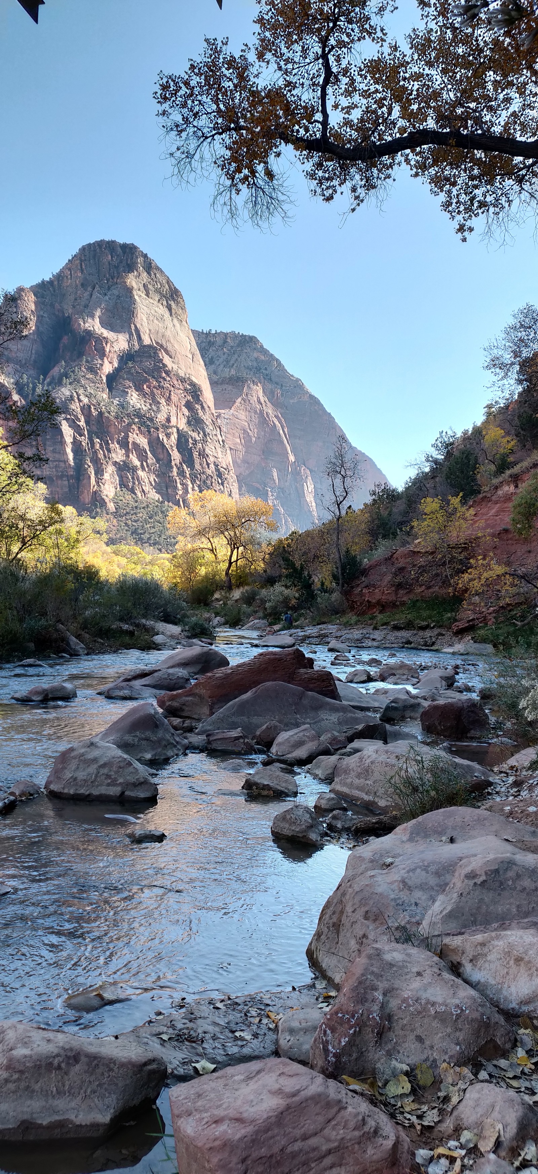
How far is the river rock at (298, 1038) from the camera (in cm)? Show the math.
Opposite edges: (313, 1006), (295, 1061)
True span ≈ 23.7 cm
Apparent span = √((313 − 295)² + (1061 − 1006)²) = 58 px
Focal length ≈ 660 px
Distance from the camera = focal length × true span ÷ apparent span = 660 × 23.7 ÷ 58 = 269.7 cm
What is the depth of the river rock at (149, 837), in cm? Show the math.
Opposite edges: (126, 836), (165, 834)
True span ≈ 31.8 cm
Apparent span = √((165 − 126)² + (836 − 834)²) = 39 px
Distance from the camera = focal length × true span ÷ apparent span = 660 × 31.8 ÷ 39 = 538.2 cm
